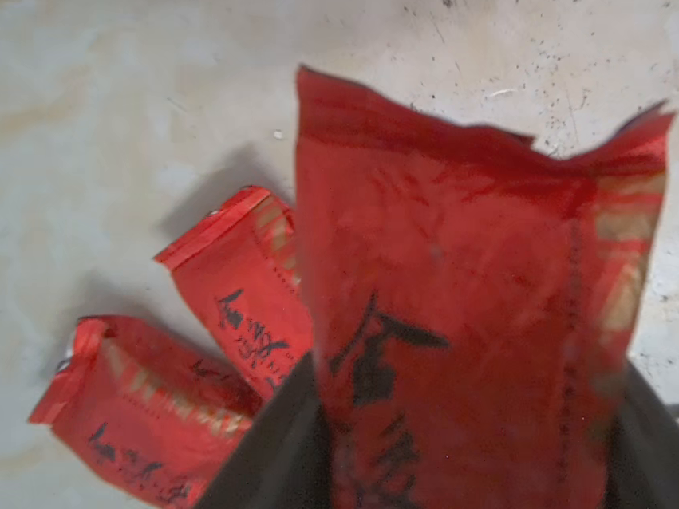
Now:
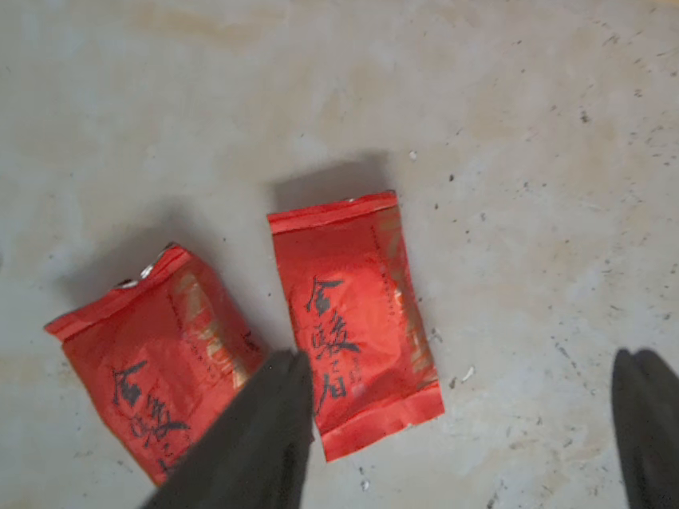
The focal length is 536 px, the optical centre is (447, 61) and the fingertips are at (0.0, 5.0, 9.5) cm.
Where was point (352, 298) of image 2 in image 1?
[257, 301]
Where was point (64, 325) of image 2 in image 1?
[44, 412]
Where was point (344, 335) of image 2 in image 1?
[267, 337]
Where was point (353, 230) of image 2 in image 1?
[235, 238]
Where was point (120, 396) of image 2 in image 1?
[101, 456]
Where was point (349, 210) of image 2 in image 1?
[224, 220]
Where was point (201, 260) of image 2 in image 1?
[127, 317]
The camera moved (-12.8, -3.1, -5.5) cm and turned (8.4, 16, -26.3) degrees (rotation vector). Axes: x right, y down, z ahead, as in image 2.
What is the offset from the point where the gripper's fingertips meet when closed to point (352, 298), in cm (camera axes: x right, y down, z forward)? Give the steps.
Match in image 1: (257, 301)
Lens distortion: small
Corrected for the turn = (257, 301) rotated by (-8.4, -16, 26.3) degrees = (-96, 276)
Shift in x = -96 - 352 = -448 px
Pixels from centre = -96 - 447 = -543 px
Depth = (focal length * move right - pixels from centre * move ahead) / shift = (536 * (-12.8) - (-543) * (-5.5)) / (-448) = (-6860.8 - 2986.5) / (-448) = -9847.3 / (-448) = 22.0 cm
Right of the camera ~ -3.9 cm
Down from the camera ~ 9.1 cm
From the fingertips = (right, down, depth) - fingertips = (-3.9, 9.1, 22.0) - (0.0, 5.0, 9.5) = (-3.9, 4.1, 12.5) cm
Is that point where the fingertips would close? no
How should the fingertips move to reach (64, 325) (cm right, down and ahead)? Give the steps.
Match in image 1: (44, 412)
Lens distortion: small
Corrected for the turn = (44, 412) rotated by (-8.4, -16, 26.3) degrees = (-564, 323)
Shift in x = -564 - 64 = -628 px
Pixels from centre = -564 - 447 = -1011 px
Depth = (focal length * move right - pixels from centre * move ahead) / shift = (536 * (-12.8) - (-1011) * (-5.5)) / (-628) = (-6860.8 - 5560.5) / (-628) = -12421.3 / (-628) = 19.8 cm
Right of the camera ~ -14.3 cm
Down from the camera ~ 9.1 cm
From the fingertips = (right, down, depth) - fingertips = (-14.3, 9.1, 19.8) - (0.0, 5.0, 9.5) = (-14.3, 4.1, 10.3) cm
Is that point where the fingertips would close? no
